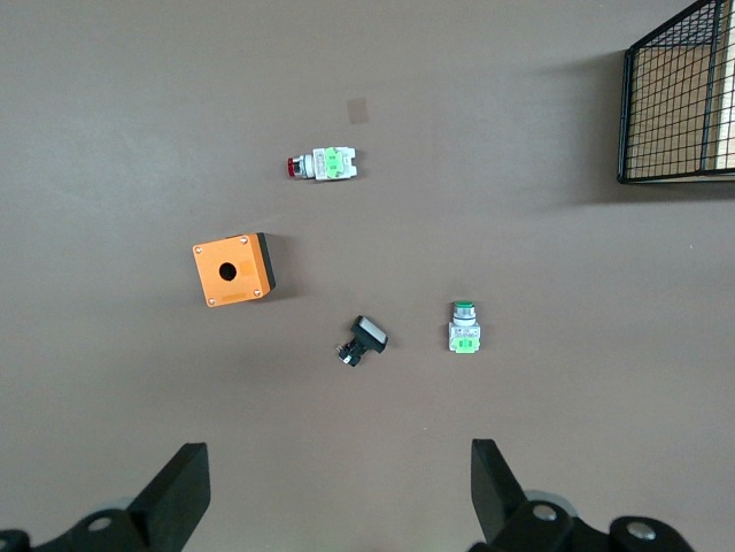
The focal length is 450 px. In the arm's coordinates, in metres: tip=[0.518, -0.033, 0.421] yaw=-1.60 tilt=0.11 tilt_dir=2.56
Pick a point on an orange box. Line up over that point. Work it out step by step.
Orange box: at (233, 265)
Where the gripper would land: (382, 268)
Error right in the picture: about -0.174 m
Error up in the picture: about 0.016 m
Picture right, in the arm's axes = (cos(yaw), sin(yaw)) = (cos(-1.60), sin(-1.60)) = (-0.029, -1.000)
Picture up, in the arm's axes = (-sin(yaw), cos(yaw)) = (1.000, -0.029)
Move = error right * picture right + error up * picture up = -0.174 * (-0.029, -1.000) + 0.016 * (1.000, -0.029) = (0.021, 0.174) m
New position = tip + move = (0.518, -0.033) + (0.021, 0.174) = (0.539, 0.141) m
Length of the move = sqrt(0.021^2 + 0.174^2) = 0.175 m
Lined up before moving (within 0.02 m)? 0.175 >= 0.02, so no
